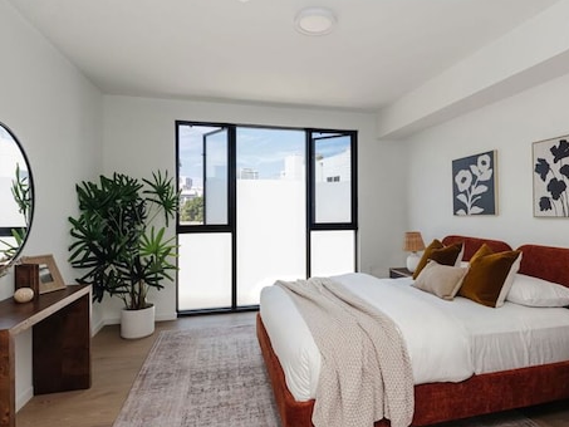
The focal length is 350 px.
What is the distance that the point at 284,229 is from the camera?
194 inches

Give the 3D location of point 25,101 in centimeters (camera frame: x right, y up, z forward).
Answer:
(-189, 83, 273)

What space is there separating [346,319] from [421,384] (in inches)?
21.9

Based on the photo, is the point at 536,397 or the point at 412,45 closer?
the point at 536,397

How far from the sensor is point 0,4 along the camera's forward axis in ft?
7.97

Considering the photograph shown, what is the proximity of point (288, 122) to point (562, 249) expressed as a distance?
11.2 feet

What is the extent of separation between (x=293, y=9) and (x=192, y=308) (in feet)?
12.3

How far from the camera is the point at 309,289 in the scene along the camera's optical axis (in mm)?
2998

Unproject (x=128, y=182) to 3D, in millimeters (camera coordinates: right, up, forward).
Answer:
(-1741, 348, 4090)

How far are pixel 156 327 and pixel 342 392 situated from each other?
10.1ft

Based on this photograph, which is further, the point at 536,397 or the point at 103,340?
the point at 103,340

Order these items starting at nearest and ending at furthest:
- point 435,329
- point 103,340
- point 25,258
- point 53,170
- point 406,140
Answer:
point 435,329
point 25,258
point 53,170
point 103,340
point 406,140

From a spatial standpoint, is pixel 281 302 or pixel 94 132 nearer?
pixel 281 302

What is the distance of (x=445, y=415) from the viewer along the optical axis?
76.8 inches

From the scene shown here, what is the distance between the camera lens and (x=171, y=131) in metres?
4.50

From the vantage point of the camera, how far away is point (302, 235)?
497 centimetres

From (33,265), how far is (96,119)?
2.26 meters

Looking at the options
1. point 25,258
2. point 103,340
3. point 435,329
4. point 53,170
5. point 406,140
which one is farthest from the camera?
point 406,140

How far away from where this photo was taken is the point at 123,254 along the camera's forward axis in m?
3.75

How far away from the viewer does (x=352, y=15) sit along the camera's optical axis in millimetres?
2474

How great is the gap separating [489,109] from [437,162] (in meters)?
0.99

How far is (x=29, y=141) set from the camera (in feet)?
9.10

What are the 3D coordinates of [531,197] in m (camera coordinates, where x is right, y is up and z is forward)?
(2.18, 0.14, 2.88)
